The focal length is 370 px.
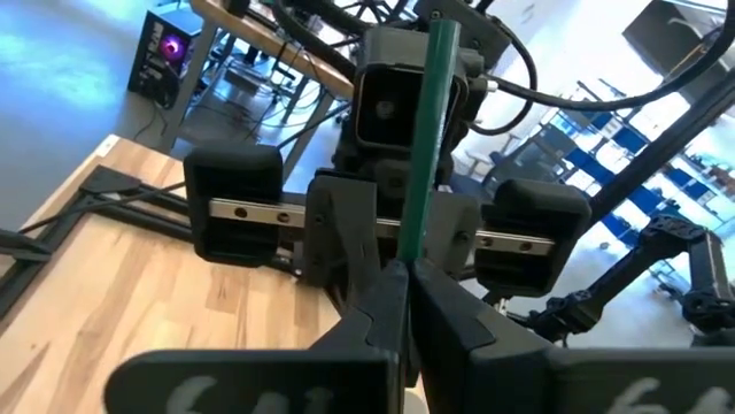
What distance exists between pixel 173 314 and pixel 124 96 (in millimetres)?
2137

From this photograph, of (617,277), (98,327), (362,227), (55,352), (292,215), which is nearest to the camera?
(362,227)

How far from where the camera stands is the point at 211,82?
239.4cm

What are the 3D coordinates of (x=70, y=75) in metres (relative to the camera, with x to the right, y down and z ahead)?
(-1.611, -0.730, 1.972)

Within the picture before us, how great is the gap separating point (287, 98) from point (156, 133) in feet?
3.294

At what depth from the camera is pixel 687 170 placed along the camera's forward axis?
3329 millimetres

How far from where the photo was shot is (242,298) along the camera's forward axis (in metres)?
0.542

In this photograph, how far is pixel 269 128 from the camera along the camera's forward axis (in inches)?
95.48

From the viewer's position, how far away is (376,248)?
0.482 ft

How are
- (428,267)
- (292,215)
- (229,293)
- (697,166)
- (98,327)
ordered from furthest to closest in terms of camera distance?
(697,166)
(229,293)
(98,327)
(292,215)
(428,267)

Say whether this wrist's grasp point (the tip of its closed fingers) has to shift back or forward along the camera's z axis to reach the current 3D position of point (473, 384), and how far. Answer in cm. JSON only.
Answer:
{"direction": "back", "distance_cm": 5.3}

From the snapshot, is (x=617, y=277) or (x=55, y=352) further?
(x=617, y=277)

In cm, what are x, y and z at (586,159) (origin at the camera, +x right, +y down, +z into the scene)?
(201.5, -49.1, 347.0)

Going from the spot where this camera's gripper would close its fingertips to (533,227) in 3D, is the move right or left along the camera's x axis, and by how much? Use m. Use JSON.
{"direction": "right", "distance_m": 0.070}

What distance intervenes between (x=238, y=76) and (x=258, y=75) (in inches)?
6.92

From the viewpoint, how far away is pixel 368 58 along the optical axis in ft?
0.523

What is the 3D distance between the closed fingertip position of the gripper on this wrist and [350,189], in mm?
58

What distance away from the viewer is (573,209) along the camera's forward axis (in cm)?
17.2

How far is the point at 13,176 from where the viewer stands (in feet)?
4.547

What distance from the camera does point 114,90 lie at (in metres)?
2.073

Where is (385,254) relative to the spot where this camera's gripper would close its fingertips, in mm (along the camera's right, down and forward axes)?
(-3, 2, 74)

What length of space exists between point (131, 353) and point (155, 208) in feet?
0.756

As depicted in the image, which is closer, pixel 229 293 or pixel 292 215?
pixel 292 215

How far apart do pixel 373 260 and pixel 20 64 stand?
2526 millimetres

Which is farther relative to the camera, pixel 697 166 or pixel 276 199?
pixel 697 166

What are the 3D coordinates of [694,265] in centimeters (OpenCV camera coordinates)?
(56.7, 9.4, 64.7)

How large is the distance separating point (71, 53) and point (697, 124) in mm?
2809
